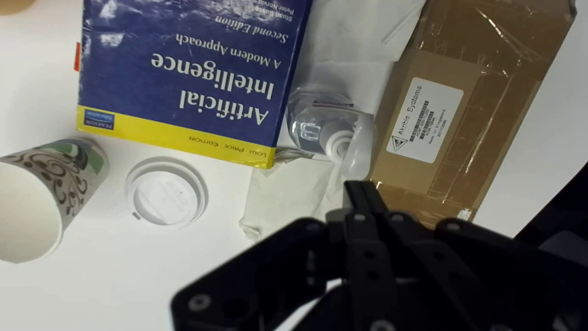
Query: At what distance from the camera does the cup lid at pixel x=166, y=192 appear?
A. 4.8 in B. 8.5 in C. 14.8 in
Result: C
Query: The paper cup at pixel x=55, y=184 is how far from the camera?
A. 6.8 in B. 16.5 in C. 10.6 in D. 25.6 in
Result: C
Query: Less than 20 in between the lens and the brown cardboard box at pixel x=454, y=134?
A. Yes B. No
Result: A
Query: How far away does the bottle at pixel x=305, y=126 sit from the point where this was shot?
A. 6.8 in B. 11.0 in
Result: B
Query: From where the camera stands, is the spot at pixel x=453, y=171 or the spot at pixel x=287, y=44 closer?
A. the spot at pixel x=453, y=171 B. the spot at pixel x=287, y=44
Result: B
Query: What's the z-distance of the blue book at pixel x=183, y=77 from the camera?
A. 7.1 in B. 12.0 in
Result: B
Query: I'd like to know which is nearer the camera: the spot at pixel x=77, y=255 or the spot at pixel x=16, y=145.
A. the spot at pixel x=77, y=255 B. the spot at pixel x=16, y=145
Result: B
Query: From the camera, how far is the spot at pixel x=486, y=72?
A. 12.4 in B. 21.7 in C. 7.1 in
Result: A
